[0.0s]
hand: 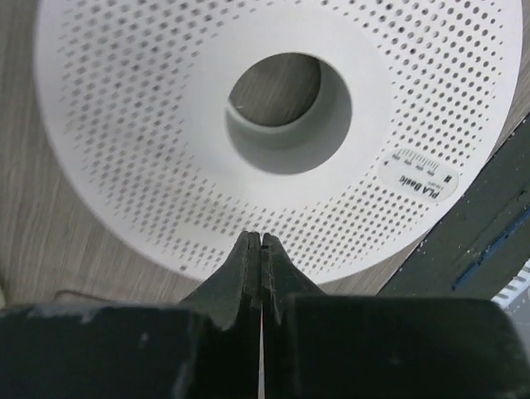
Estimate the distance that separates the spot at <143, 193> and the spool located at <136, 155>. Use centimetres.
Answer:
about 1.9 cm
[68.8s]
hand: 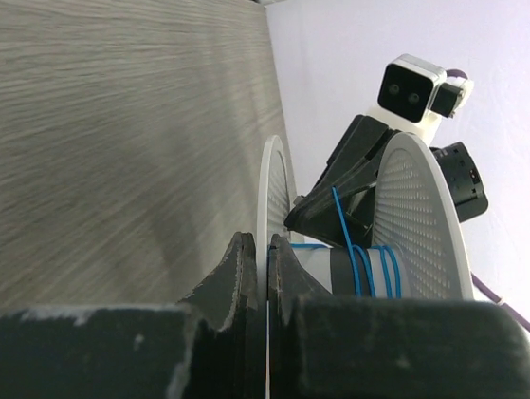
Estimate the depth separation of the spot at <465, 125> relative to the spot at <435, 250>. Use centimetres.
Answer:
about 43.9 cm
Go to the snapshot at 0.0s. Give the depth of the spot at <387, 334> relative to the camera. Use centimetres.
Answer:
about 3.3 cm
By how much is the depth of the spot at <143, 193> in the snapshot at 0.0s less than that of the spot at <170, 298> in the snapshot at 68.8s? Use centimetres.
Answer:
8.0 cm
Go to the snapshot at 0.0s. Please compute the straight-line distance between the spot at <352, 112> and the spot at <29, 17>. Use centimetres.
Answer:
about 16.7 cm
